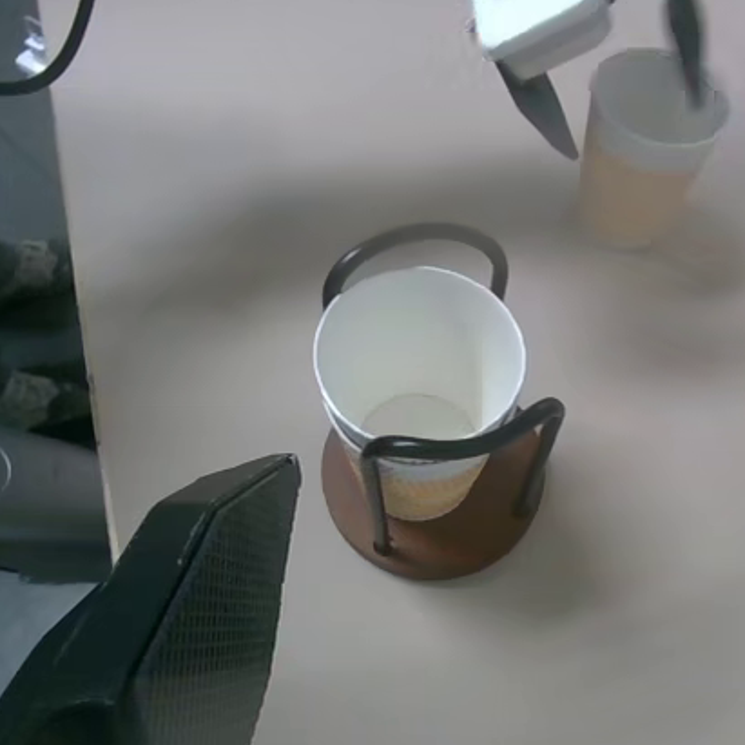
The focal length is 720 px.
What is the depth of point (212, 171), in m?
0.405
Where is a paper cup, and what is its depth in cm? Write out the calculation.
Location: (649, 145)
Endpoints: (587, 122), (693, 178)
Span in pixels = sqrt((693 - 587)**2 + (178 - 122)**2) = 120 px
Physical span ~ 6.0 cm
Depth = focal length * physical span / span in pixels = 720 * 6.0 / 120 = 36.0 cm
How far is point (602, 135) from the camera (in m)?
0.344
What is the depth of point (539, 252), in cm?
39.8
